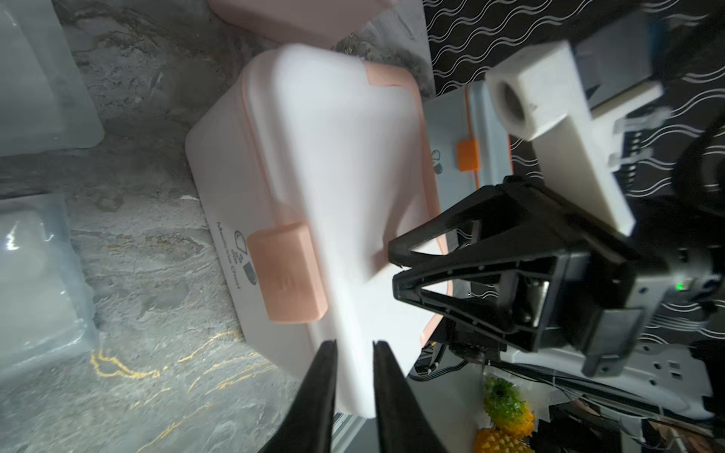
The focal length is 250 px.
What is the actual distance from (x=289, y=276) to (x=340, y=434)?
0.992 feet

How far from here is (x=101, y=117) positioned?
0.589ft

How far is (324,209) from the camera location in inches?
5.33

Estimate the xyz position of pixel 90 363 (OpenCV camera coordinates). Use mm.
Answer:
(-179, 93, 169)

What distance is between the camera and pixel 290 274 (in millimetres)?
137

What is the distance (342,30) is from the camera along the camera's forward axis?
284 mm

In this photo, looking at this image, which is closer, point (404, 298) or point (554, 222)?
point (554, 222)

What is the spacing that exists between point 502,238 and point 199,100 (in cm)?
26.0

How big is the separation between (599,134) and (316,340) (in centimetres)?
16.9

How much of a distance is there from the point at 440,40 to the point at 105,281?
30.52 inches

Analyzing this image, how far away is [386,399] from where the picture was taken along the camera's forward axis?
71mm

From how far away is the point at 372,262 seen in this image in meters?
0.160

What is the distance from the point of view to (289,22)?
262 mm

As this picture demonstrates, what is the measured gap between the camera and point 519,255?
0.380 ft

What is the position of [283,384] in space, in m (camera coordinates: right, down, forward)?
(-0.080, 0.172, 0.274)

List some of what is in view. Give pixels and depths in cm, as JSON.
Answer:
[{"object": "peach latch", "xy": [289, 271], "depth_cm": 13.7}]

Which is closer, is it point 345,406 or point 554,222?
point 554,222

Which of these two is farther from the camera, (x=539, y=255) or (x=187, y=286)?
(x=187, y=286)
